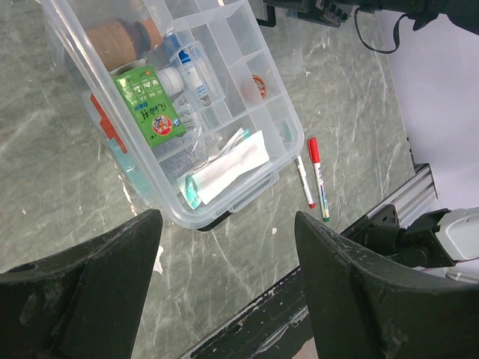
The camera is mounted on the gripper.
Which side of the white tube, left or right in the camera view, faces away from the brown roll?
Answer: right
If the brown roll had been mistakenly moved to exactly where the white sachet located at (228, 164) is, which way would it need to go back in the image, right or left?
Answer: left
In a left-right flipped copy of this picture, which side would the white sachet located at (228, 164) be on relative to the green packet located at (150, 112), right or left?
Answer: left
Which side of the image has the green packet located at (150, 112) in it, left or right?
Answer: left
